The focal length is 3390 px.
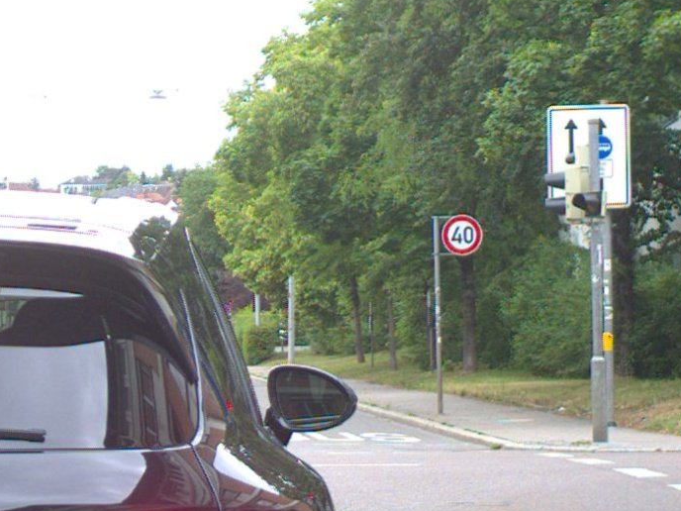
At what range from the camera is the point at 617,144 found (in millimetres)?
41572

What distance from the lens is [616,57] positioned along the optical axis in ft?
142

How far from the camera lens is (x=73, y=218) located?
669 centimetres

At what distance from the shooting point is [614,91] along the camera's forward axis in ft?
143

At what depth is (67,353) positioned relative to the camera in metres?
5.30

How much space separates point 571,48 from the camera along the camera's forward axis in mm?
43823

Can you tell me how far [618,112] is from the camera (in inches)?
1650

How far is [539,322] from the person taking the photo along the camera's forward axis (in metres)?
73.1

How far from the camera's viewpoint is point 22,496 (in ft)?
17.6
